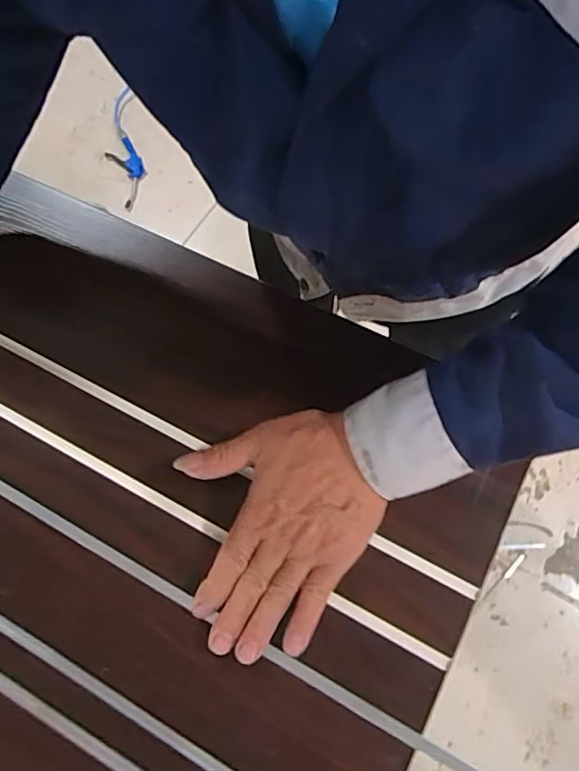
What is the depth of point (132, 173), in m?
1.60
